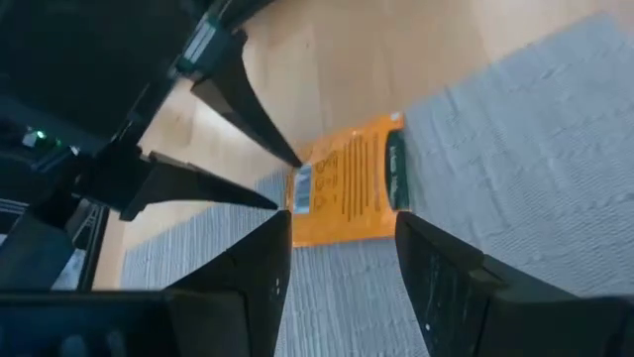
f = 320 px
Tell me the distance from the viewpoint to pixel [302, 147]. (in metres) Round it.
It's about 0.20 m away.

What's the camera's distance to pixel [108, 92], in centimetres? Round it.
Roughly 9 cm.

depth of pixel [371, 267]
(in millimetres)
Around 147 mm.

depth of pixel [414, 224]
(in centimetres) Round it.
Looks like 10 cm.

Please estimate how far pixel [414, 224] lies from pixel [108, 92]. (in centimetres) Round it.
My estimate is 10 cm.

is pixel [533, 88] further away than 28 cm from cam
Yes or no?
no

